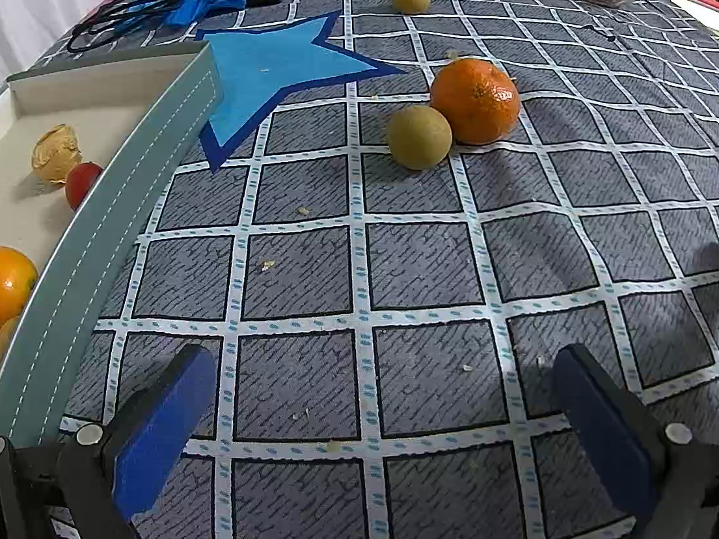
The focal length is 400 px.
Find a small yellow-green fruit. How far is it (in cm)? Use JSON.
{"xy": [419, 137], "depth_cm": 14.7}
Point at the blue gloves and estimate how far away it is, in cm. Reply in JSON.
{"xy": [189, 11], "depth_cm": 26.1}
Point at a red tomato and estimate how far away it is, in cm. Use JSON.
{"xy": [82, 185], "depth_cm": 13.0}
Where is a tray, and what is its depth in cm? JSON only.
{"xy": [133, 207], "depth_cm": 13.5}
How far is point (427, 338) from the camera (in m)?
0.117
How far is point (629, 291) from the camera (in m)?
0.124
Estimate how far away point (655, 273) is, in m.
0.128
